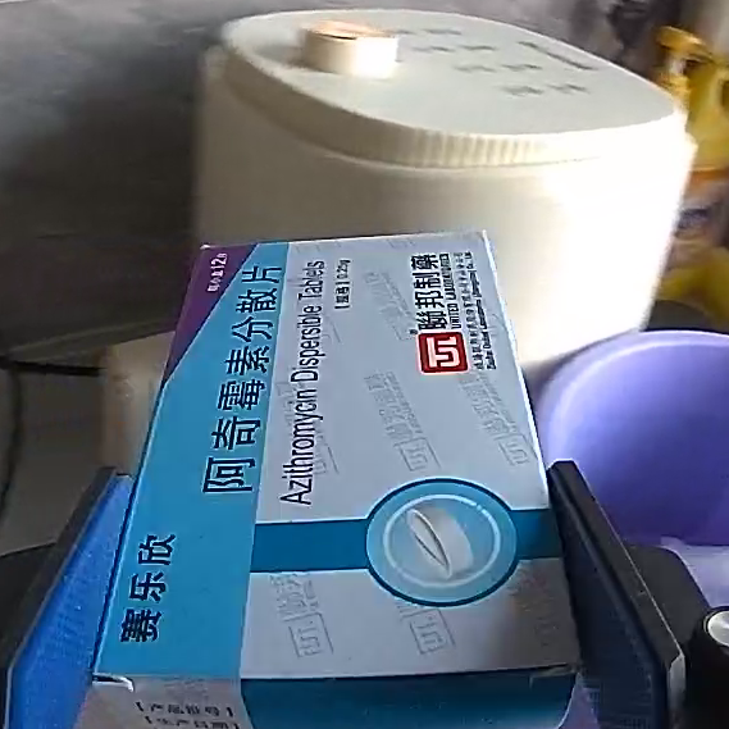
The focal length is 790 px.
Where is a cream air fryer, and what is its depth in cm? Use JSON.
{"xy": [336, 126], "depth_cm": 26.5}
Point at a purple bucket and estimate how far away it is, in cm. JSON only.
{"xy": [700, 438], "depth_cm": 34.3}
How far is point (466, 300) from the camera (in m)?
0.147
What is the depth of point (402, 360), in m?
0.135
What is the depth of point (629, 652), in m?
0.072
